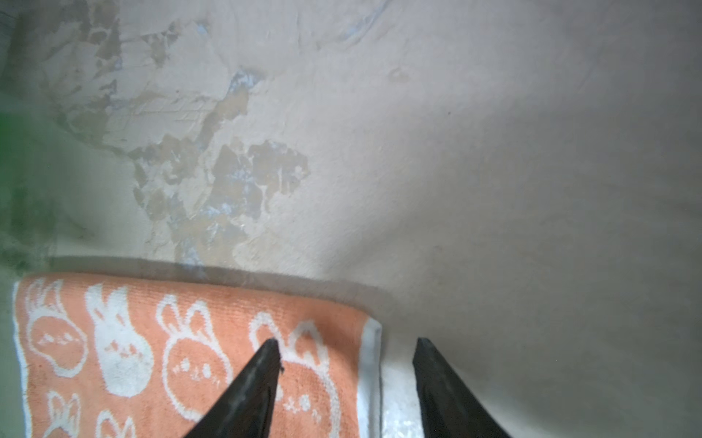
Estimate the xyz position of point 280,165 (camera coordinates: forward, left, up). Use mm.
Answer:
(130, 35, 25)

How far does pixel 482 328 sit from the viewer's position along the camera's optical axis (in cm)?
9.9

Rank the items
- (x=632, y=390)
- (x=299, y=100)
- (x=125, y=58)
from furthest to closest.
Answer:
1. (x=125, y=58)
2. (x=299, y=100)
3. (x=632, y=390)

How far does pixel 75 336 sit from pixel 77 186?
103 millimetres

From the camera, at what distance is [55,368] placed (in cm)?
18.5

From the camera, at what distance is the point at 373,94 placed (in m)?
0.116

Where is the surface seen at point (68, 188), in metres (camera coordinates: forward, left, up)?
(0.187, 0.212, 0.020)

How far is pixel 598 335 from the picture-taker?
8.7 cm

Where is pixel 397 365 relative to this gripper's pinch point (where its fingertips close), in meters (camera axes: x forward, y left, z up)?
(0.014, -0.023, -0.011)

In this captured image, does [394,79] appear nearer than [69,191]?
Yes

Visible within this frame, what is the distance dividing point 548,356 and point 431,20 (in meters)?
0.137

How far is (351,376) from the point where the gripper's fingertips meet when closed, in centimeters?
2.3

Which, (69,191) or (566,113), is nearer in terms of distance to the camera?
(566,113)

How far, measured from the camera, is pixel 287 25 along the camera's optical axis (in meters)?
0.132

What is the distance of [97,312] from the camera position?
0.535 ft

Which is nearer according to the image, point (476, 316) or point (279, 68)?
point (476, 316)

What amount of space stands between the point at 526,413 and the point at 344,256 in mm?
90

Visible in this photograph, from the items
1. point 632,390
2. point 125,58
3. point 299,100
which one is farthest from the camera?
point 125,58

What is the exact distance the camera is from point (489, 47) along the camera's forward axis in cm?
10.2

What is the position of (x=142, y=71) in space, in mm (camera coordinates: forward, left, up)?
(166, 137, 91)

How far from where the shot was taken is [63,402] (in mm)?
181

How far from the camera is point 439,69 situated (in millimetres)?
107

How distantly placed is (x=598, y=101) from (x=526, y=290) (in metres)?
0.070

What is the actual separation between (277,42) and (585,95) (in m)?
0.141

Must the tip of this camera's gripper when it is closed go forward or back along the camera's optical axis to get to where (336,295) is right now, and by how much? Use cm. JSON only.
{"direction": "forward", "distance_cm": 2.4}

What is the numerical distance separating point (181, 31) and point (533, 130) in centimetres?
20.3

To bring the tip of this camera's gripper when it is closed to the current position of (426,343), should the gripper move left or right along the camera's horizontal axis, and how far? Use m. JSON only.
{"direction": "right", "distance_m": 0.030}
